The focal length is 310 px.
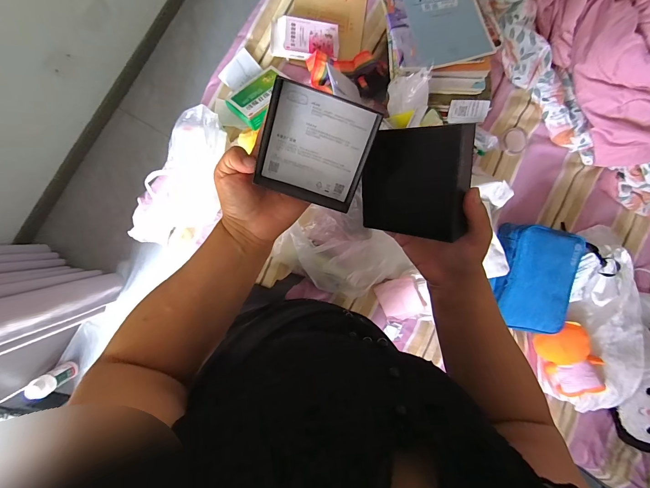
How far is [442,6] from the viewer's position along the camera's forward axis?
68.2 centimetres

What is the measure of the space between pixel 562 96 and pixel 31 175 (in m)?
1.84

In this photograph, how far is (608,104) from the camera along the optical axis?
0.79 meters

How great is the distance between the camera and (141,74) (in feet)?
4.24

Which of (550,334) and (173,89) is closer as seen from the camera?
(550,334)

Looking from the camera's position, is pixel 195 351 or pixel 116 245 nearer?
pixel 195 351

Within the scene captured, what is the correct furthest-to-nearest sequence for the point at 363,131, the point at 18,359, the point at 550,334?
the point at 18,359 → the point at 550,334 → the point at 363,131

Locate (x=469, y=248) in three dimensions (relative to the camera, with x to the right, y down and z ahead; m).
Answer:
(0.139, 0.005, 0.296)

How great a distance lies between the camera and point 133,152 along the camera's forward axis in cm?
124.6

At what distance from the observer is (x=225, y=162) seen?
0.30 metres

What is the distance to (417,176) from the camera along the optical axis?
0.29 meters

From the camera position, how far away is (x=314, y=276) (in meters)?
0.68

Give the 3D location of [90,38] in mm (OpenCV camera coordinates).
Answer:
(-813, -710, 1061)

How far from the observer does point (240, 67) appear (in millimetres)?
762

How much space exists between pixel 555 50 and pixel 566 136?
0.803 ft

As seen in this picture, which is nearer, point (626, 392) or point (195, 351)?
point (195, 351)

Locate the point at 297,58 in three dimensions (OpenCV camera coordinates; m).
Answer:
(-0.069, -0.474, 0.782)

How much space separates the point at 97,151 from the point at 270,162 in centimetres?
128.8

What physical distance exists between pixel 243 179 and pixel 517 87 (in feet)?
3.08

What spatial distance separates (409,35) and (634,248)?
0.94 metres

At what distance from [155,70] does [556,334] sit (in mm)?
1719

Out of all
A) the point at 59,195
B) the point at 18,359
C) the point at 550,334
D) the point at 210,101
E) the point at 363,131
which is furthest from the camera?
the point at 59,195

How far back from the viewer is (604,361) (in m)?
0.82
